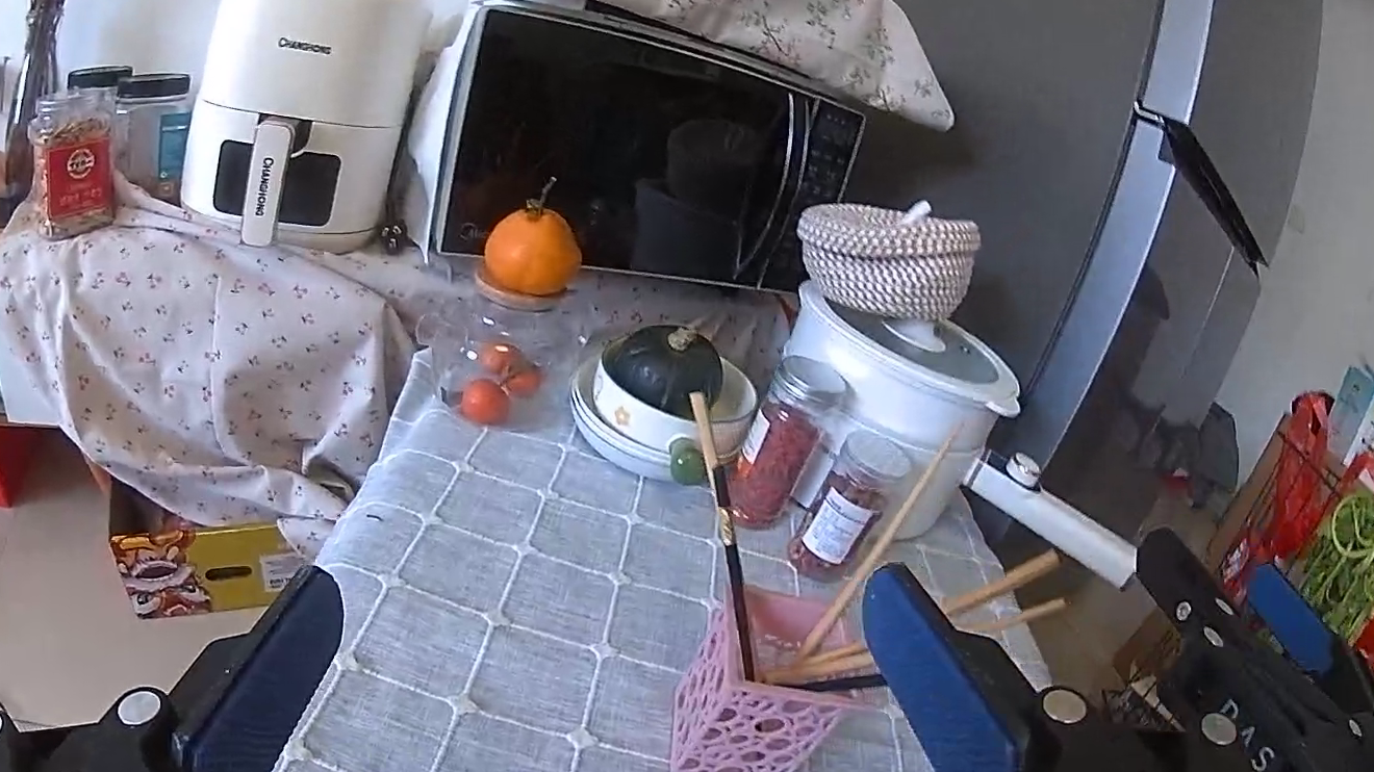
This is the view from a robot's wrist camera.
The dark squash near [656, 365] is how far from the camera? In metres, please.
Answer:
0.565 m.
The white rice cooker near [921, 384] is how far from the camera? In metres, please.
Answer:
0.478 m.
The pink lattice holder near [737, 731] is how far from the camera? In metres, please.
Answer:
0.299 m.
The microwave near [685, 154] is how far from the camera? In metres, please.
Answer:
0.627 m.
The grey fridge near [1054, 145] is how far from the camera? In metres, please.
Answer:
0.589 m.
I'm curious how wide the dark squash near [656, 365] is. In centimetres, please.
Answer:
10.5 cm.
